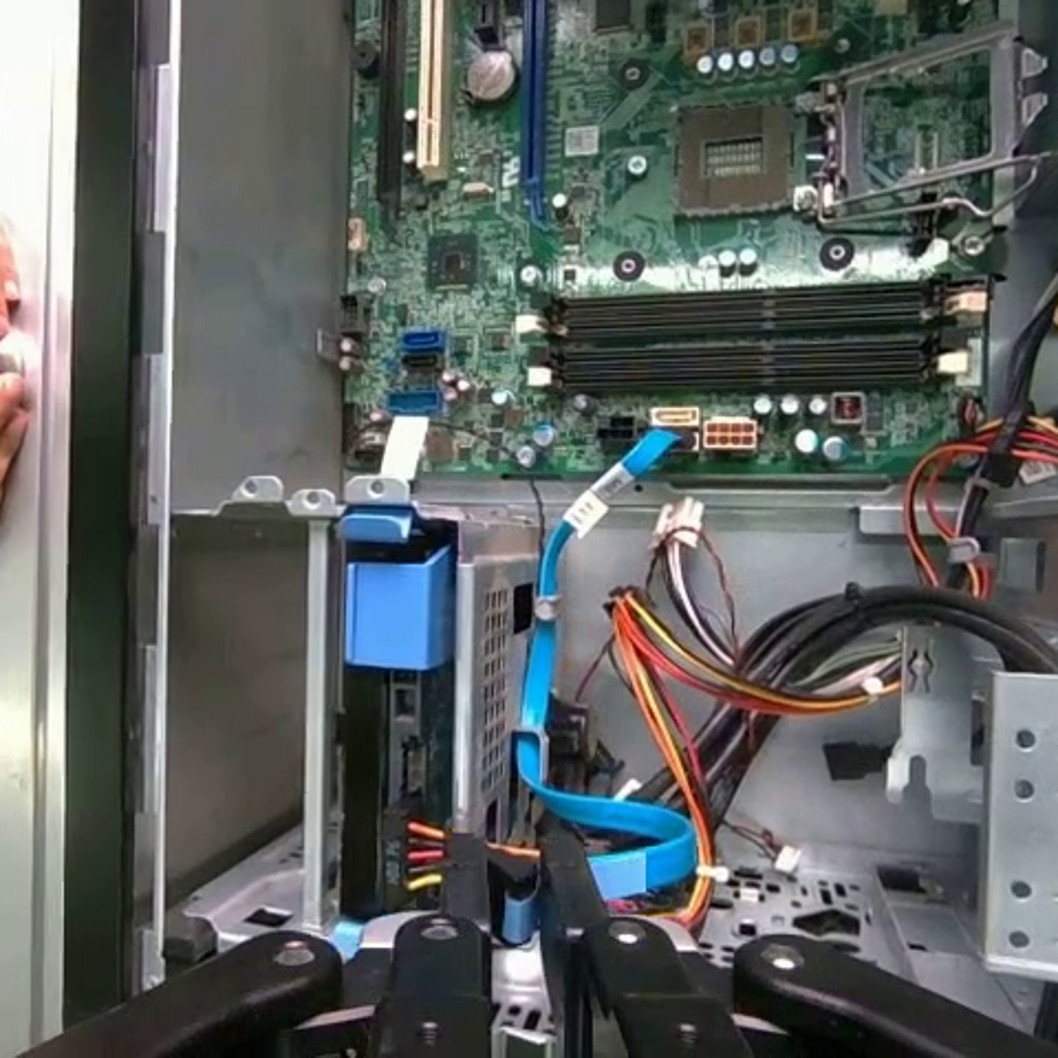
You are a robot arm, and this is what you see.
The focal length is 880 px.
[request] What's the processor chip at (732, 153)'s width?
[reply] roughly 4.0 cm
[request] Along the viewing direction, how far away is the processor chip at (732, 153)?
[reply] roughly 32.5 cm
